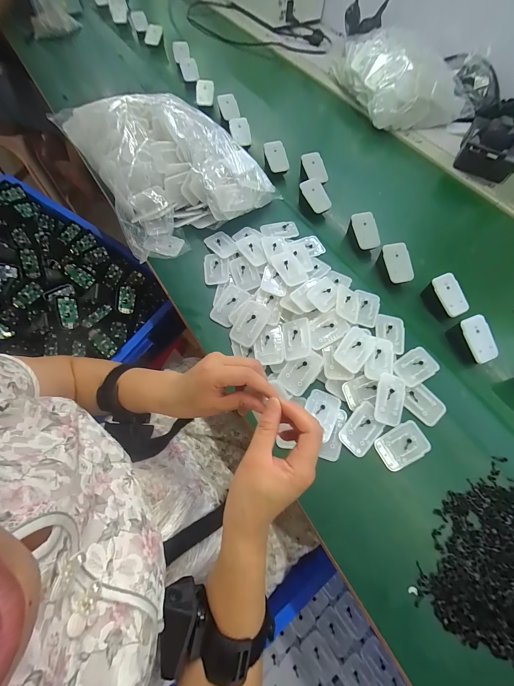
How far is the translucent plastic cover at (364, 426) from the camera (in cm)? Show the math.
Endpoints: (374, 405), (344, 446)
Physical size ≈ 6.9 cm
Size in pixels = √((374 − 344)² + (446 − 405)²) = 51 px
Focal length ≈ 270 px
Depth = focal length × physical size ÷ size in pixels = 270 × 6.9 ÷ 51 = 36.5 cm
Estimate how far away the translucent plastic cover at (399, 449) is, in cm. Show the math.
Endpoints: (381, 459), (423, 434)
Physical size ≈ 6.8 cm
Size in pixels = √((423 − 381)² + (459 − 434)²) = 49 px
Depth = focal length × physical size ÷ size in pixels = 270 × 6.8 ÷ 49 = 37.5 cm
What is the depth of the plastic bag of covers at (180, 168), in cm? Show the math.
Endpoints: (84, 104), (176, 257)
Physical size ≈ 33.7 cm
Size in pixels = √((176 − 84)² + (257 − 104)²) = 179 px
Depth = focal length × physical size ÷ size in pixels = 270 × 33.7 ÷ 179 = 50.8 cm
